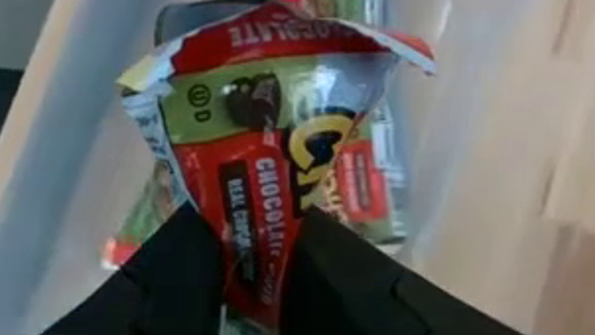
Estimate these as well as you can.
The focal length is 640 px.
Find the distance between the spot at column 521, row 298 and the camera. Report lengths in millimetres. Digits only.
274

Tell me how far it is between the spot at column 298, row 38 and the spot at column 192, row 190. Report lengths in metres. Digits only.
0.027

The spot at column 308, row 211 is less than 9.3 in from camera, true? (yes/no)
Yes

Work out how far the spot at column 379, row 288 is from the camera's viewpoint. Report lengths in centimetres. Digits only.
7.4

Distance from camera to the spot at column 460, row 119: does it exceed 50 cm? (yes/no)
No

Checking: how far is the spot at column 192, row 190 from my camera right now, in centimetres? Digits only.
9.3

